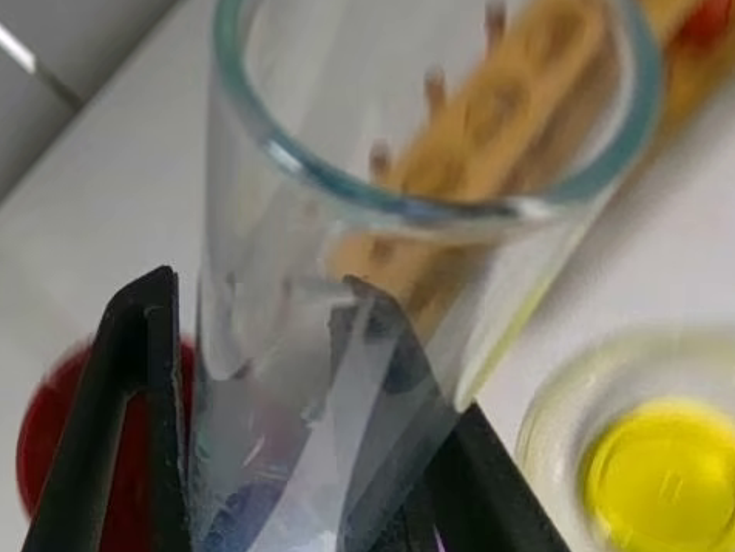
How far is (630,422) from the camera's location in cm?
36.2

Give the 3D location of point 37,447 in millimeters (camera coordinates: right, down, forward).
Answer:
(-112, 58, 323)

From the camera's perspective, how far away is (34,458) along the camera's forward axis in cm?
32.1

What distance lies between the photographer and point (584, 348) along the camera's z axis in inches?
14.82

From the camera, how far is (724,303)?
1.214ft

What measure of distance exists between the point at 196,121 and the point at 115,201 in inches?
2.08

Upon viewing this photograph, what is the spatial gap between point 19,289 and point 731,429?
0.303 metres

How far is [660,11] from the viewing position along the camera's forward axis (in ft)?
1.053

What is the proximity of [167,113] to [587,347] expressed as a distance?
21.6 centimetres

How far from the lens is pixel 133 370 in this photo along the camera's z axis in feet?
0.361

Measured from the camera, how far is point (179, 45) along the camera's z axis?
0.472m

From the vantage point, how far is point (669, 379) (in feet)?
1.195

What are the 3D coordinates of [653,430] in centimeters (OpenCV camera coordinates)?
(9.5, 5.3, 36.0)

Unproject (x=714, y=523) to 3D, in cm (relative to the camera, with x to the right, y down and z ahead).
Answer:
(11.0, 8.1, 34.6)

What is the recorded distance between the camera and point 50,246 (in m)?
0.456
